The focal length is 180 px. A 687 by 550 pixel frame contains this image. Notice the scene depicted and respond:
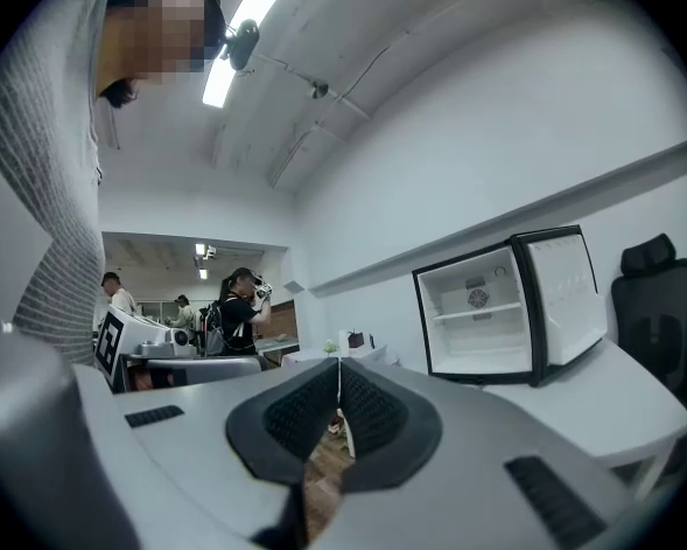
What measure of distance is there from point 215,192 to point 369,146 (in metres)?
2.129

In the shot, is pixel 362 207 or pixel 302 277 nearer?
pixel 362 207

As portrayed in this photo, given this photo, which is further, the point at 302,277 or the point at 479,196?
the point at 302,277

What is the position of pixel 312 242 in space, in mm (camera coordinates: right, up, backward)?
(-429, 448, -2361)

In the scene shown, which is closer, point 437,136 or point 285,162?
point 437,136

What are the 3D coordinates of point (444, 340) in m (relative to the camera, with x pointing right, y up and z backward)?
(0.512, -0.327, -0.788)

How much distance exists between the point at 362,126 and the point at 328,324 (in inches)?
95.79

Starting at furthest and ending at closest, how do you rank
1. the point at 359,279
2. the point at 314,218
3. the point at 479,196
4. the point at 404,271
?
1. the point at 314,218
2. the point at 359,279
3. the point at 404,271
4. the point at 479,196

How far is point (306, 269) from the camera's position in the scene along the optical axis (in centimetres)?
251.6

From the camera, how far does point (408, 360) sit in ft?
4.638

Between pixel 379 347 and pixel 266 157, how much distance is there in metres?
2.903

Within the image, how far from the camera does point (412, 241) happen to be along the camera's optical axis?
130.3 cm

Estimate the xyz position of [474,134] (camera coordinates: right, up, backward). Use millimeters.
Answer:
(927, 992, -884)

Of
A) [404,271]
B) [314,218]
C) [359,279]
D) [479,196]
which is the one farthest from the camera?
[314,218]

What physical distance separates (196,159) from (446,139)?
10.283ft

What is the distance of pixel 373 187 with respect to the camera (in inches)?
61.97

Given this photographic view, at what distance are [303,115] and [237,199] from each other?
4.814 feet

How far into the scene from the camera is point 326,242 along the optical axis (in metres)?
2.127

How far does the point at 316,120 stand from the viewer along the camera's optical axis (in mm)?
1667

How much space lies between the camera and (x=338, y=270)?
1.938 meters

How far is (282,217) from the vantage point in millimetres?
2686

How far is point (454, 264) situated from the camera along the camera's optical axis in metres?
0.604

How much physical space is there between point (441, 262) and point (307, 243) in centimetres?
205.3
